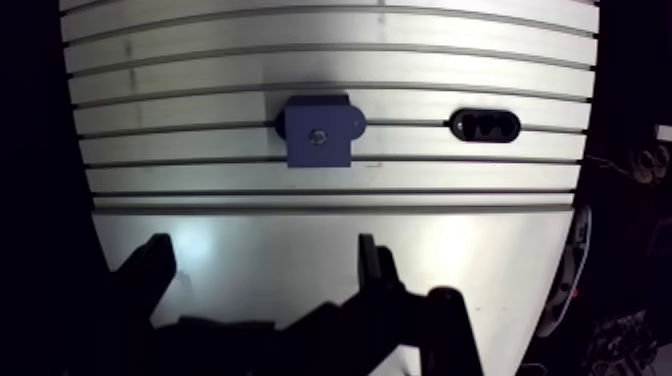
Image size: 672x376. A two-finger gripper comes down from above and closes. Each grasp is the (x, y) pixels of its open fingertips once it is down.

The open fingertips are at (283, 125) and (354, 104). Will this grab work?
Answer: Yes

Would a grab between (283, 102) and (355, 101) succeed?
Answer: Yes

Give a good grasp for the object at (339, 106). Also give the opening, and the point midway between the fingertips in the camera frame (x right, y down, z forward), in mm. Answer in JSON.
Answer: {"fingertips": [[282, 130], [357, 129]], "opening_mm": 90, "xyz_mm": [-15, -83, 460]}

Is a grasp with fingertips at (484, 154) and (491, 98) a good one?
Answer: Yes

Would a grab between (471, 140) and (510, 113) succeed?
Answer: No

